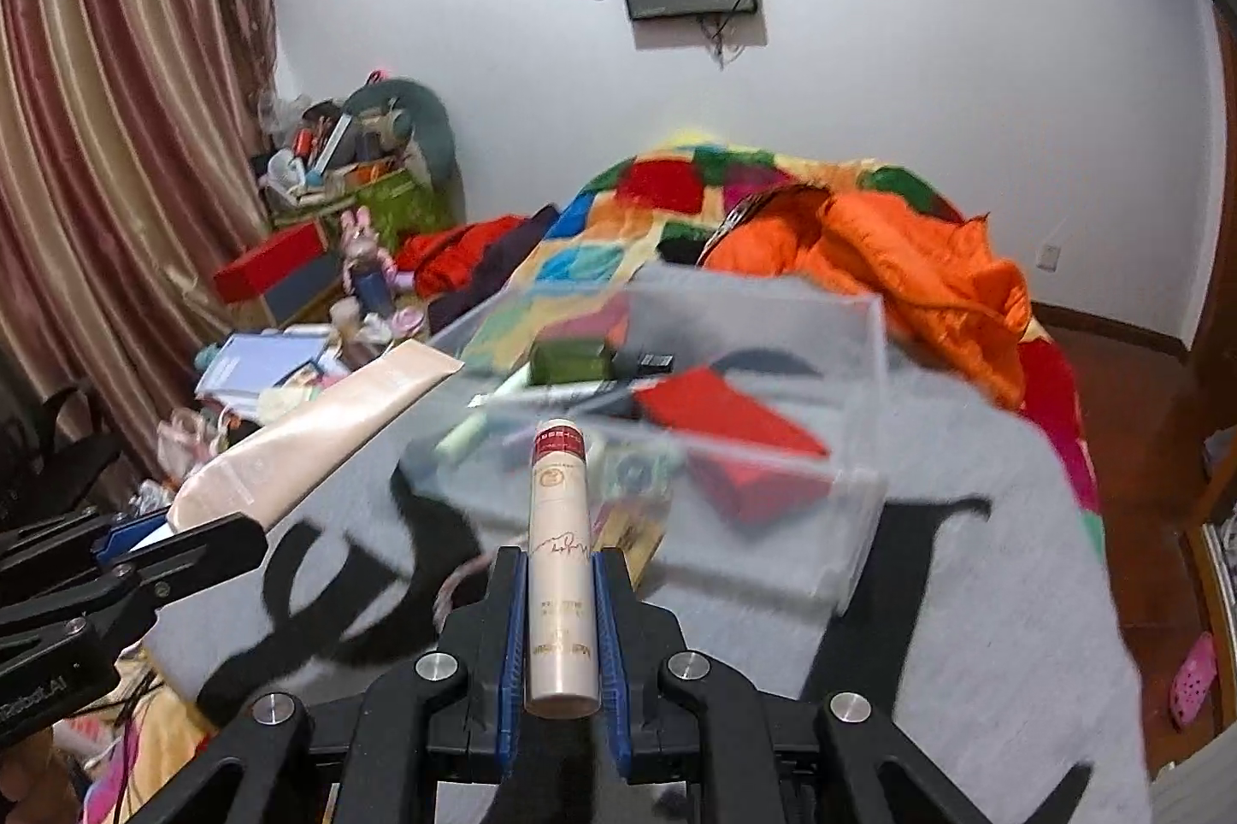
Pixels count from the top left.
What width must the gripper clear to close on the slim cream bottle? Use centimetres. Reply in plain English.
The true width of the slim cream bottle is 1.4 centimeters.
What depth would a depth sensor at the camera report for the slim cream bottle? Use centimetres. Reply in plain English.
The camera is separated from the slim cream bottle by 11.5 centimeters.
